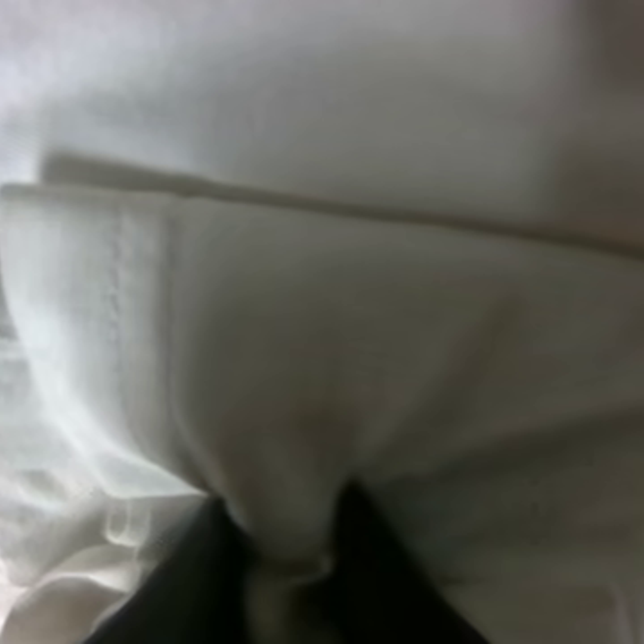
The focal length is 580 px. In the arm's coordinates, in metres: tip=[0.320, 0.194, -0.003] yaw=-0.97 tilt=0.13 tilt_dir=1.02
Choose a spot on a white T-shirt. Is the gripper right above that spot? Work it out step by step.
White T-shirt: pixel (433, 305)
Where the gripper would land: (283, 532)
Offset right in the image ≈ 0.020 m
Offset up in the image ≈ 0.040 m
Image right, in the arm's axes = (cos(yaw), sin(yaw)) = (cos(-0.97), sin(-0.97)) = (0.565, -0.825)
Image up, in the arm's axes = (-sin(yaw), cos(yaw)) = (0.825, 0.565)
Move = offset right × image right + offset up × image up = 0.020 × (0.565, -0.825) + 0.040 × (0.825, 0.565) = (0.044, 0.006) m
Goal = tip + move = (0.320, 0.194) + (0.044, 0.006) = (0.364, 0.200) m
Distance to move = √(0.044² + 0.006²) = 0.044 m
Lined up (within 0.02 m)? 0.044 ≥ 0.02, so no
